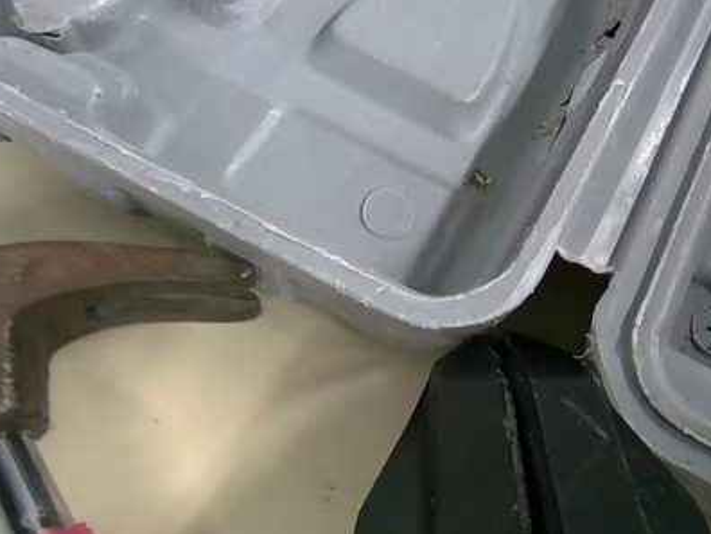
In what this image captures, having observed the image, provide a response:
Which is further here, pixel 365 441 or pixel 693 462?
pixel 365 441

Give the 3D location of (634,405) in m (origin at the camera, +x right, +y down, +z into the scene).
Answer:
(0.030, 0.015, 0.072)

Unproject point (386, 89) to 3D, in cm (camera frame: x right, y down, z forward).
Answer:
(0.5, -2.7, 11.0)

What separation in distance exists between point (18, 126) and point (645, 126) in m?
0.080

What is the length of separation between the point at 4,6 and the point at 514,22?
7.7 centimetres

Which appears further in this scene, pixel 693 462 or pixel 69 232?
pixel 69 232

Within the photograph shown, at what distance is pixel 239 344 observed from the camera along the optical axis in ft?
0.322

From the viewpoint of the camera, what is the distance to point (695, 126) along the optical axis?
86mm

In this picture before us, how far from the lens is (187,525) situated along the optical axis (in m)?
0.090

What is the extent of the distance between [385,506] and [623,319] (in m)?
0.031

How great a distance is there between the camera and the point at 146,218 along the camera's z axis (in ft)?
0.337

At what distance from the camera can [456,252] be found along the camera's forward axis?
0.100 m

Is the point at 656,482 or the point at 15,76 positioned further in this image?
the point at 15,76

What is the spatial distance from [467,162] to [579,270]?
3.0 cm

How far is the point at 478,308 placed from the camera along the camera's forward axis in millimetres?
75

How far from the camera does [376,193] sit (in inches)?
4.13

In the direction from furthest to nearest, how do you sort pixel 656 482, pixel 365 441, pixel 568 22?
pixel 568 22, pixel 365 441, pixel 656 482

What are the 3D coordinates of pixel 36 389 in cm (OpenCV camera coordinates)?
(-3.6, 1.4, 8.4)

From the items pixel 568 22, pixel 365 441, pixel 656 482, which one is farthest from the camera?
pixel 568 22

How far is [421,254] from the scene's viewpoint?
0.101m

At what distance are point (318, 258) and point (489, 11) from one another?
55mm

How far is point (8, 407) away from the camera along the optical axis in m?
0.080

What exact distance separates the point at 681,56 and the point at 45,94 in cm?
8.5
